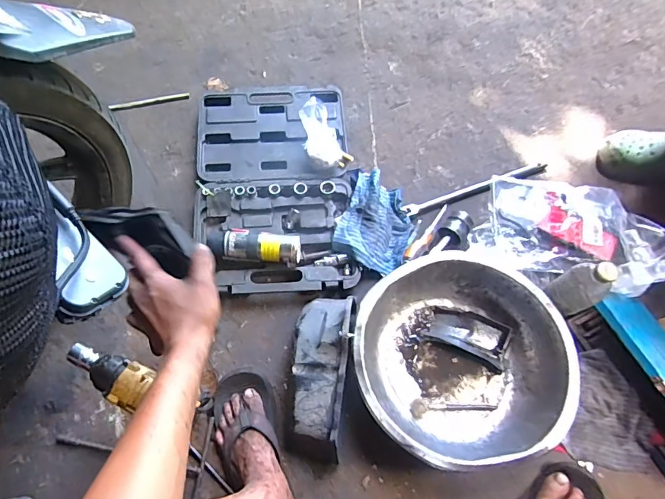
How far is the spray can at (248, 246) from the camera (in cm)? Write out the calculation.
Edge pixels: (206, 244), (301, 249)
True span ≈ 18.3 cm
Span in the image = sqrt((301 - 206)^2 + (249 - 244)^2) = 95 px
Focal length ≈ 430 px
Distance = focal length * true span / span in the image = 430 * 18.3 / 95 = 82.8 cm
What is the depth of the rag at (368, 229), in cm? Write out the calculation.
Edge pixels: (377, 169), (338, 252)
True span ≈ 18.4 cm
Span in the image = sqrt((377 - 338)^2 + (252 - 169)^2) = 92 px
Distance = focal length * true span / span in the image = 430 * 18.4 / 92 = 86.0 cm
